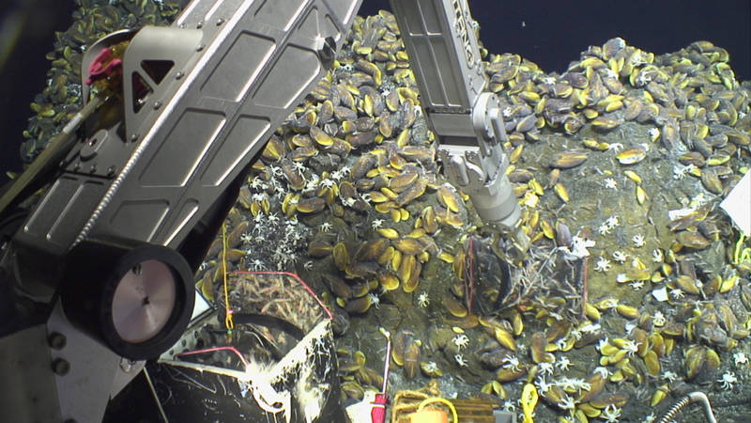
the red wire at (215, 350) z-depth ... 1.59 meters.
